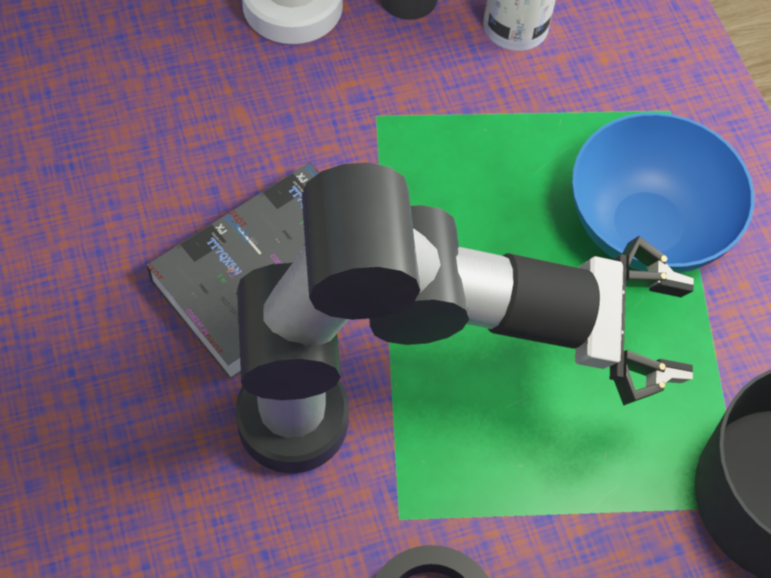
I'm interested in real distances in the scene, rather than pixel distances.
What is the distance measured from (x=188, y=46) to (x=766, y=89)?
137.2cm

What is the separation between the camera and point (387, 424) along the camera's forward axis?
1.190m

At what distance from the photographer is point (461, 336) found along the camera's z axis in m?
1.234

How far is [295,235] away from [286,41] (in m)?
0.251

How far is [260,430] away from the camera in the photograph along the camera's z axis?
1144 mm

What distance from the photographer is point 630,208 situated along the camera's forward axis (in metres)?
1.304

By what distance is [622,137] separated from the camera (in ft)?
4.249

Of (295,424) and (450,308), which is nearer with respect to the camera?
(450,308)

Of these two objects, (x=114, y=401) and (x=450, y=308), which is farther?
(x=114, y=401)

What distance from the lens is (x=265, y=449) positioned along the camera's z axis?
1.136m

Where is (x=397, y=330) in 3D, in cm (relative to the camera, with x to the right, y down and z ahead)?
(0.9, 3.1, 101.0)

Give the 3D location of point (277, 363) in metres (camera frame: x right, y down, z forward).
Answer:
(-0.080, 0.055, 0.980)

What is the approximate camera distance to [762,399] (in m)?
1.177

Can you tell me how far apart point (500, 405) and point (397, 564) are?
0.606ft

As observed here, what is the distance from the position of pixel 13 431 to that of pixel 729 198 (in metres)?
0.702

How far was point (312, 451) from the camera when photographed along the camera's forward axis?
113.7cm

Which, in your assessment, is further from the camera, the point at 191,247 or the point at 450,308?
the point at 191,247

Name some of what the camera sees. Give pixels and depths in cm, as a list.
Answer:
- bowl (662, 190): 131.4 cm
